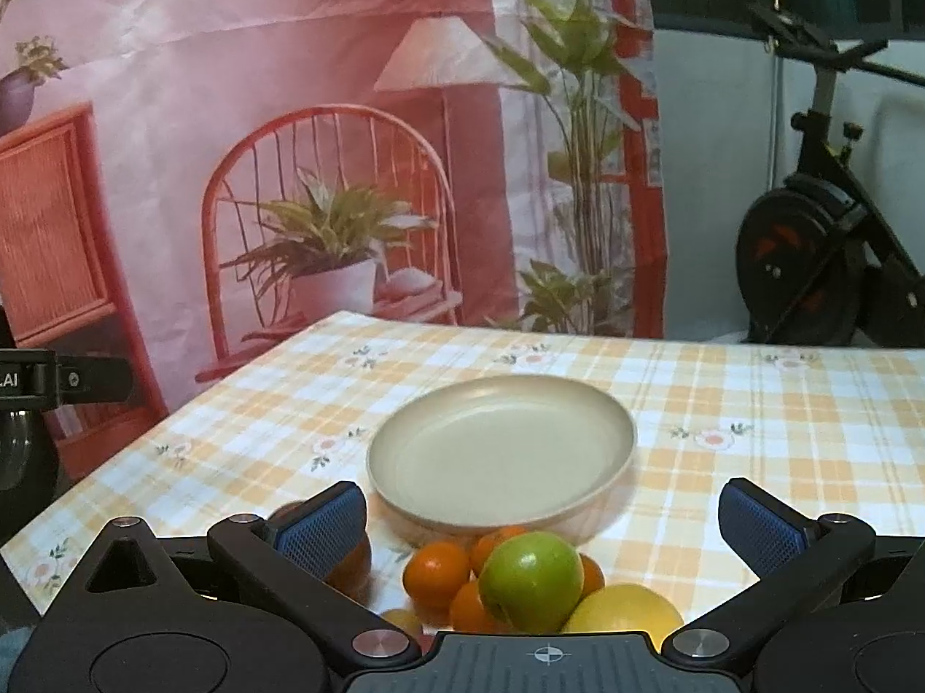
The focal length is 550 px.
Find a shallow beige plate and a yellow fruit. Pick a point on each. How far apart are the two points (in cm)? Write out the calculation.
Shallow beige plate: pixel (484, 453), depth ≈ 41.0 cm
Yellow fruit: pixel (617, 608), depth ≈ 21.1 cm
Gap across the image ≈ 8.2 cm
Depth gap = 41.0 - 21.1 = 19.9 cm
Straight-line distance = √(gap across the image² + depth gap²) = √(8.2² + 19.9²) = 21.5 cm
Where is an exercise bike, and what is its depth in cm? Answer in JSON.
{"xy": [824, 269], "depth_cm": 125.3}
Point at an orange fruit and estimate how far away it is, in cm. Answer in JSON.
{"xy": [439, 568], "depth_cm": 27.1}
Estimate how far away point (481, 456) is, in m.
0.41
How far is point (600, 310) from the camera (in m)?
1.12
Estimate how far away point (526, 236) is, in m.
0.98
